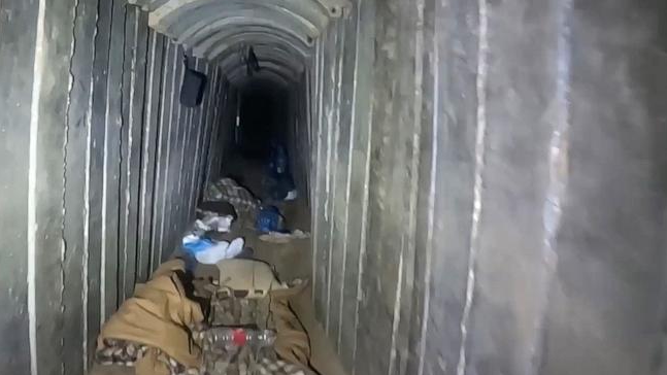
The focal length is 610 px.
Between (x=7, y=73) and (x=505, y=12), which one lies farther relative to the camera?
(x=7, y=73)

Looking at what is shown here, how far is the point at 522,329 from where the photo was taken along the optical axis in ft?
4.52

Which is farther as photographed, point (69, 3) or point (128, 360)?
point (128, 360)

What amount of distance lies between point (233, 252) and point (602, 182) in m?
4.72

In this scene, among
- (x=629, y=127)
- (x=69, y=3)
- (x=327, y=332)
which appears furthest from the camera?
(x=327, y=332)

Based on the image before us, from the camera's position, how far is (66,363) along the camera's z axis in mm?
2716

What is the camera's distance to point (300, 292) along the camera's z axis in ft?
15.4

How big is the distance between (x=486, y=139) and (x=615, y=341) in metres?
0.62

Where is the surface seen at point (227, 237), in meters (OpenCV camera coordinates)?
(-1.09, 0.51, 6.12)

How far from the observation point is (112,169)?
126 inches

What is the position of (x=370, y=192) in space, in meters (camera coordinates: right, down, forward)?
(0.16, 0.02, 2.73)

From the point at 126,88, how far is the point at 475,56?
2.25 m

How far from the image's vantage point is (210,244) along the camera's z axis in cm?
546

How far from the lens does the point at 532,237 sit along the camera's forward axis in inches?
52.5

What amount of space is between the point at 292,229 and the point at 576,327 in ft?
18.6

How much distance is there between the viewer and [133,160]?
12.0 feet

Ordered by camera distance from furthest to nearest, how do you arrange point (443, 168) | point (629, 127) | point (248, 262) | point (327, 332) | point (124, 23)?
point (248, 262)
point (327, 332)
point (124, 23)
point (443, 168)
point (629, 127)

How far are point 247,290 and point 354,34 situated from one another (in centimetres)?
228

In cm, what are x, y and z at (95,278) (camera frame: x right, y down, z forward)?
(-125, 48, 307)

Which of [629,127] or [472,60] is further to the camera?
[472,60]

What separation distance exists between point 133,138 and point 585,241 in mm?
2964

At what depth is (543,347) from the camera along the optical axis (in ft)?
4.27

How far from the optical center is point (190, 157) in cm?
562
